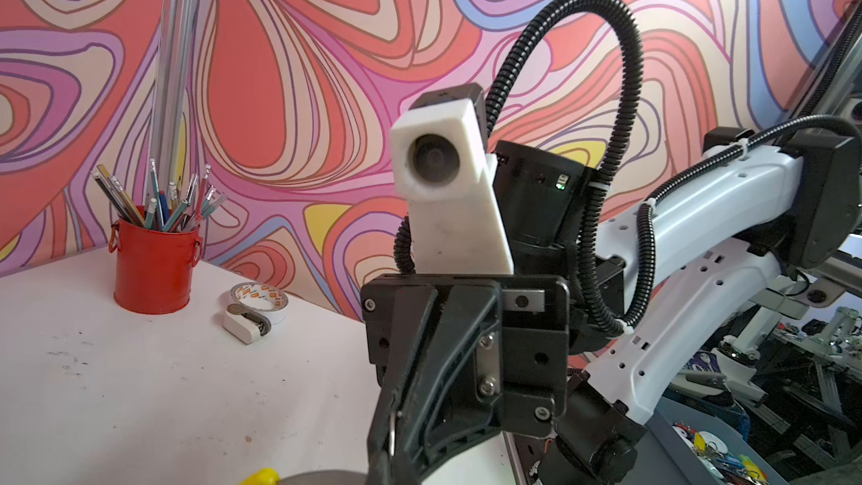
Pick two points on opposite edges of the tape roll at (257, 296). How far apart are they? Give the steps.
Physical span ≈ 8.8 cm
Opposite edges: (236, 284), (283, 310)
Span in pixels = √((283 − 236)² + (310 − 284)²) = 54 px
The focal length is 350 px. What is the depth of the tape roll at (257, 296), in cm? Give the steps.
Distance from the camera = focal length × physical span / span in pixels = 350 × 8.8 / 54 = 57.0 cm
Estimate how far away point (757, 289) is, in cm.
33.5
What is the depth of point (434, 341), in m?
0.13
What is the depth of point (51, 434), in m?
0.30
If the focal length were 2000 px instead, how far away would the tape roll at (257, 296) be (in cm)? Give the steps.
Distance from the camera = focal length × physical span / span in pixels = 2000 × 8.8 / 54 = 325.9 cm
